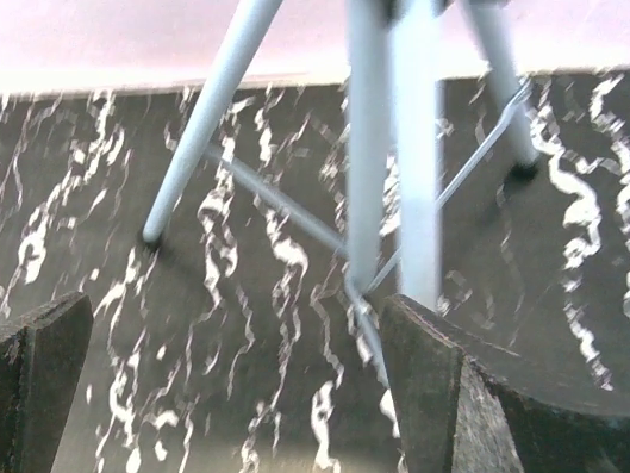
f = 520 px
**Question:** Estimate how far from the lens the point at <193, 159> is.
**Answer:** 0.270 metres

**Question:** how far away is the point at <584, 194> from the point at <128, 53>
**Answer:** 0.413 metres

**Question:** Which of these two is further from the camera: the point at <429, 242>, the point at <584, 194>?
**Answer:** the point at <584, 194>

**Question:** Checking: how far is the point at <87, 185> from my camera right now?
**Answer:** 0.442 metres

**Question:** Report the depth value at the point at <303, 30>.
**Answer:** 0.457 metres

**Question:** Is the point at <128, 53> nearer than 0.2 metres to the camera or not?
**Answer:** no

